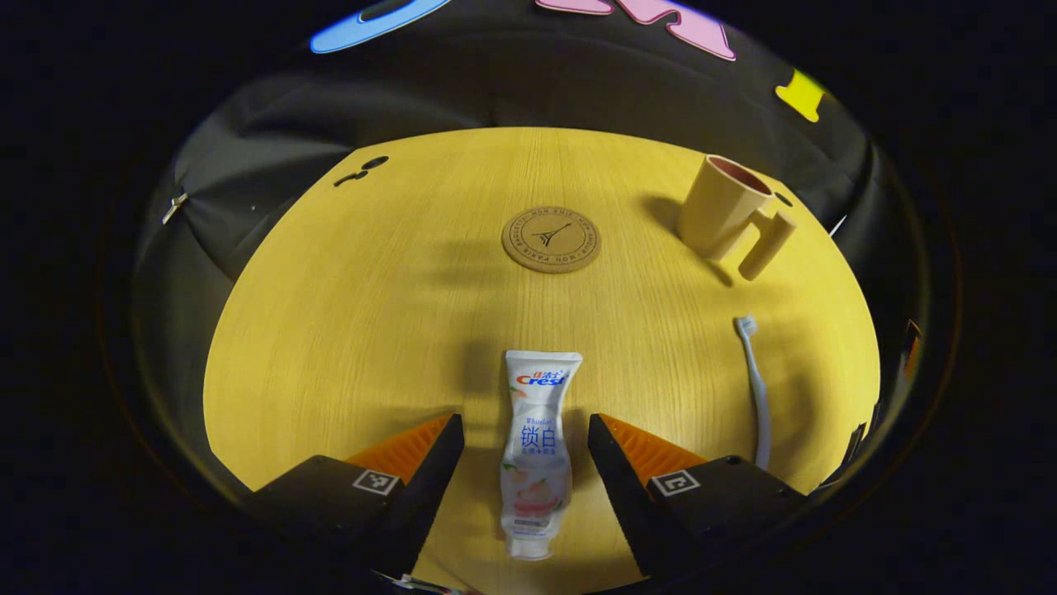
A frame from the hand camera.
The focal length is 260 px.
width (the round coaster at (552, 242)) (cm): 9
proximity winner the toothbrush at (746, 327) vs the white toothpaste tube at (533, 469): white toothpaste tube
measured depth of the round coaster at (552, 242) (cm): 23
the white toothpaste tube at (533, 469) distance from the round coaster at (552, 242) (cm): 20
